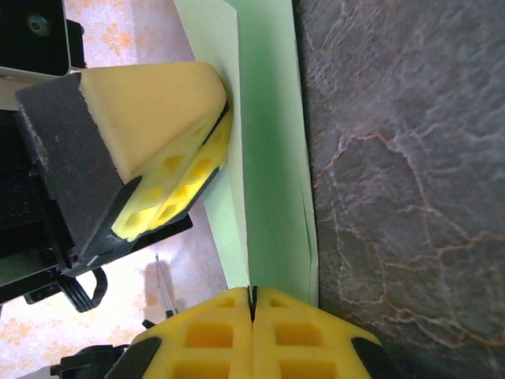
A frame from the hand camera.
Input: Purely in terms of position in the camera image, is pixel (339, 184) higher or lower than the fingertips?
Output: higher
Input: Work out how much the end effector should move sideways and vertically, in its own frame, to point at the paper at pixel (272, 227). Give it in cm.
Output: 0.5 cm right / 2.1 cm up
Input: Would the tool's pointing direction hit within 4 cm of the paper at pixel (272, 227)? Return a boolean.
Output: true
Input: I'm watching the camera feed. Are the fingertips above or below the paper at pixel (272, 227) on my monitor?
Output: below
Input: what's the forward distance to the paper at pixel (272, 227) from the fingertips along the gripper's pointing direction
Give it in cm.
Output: 1.0 cm
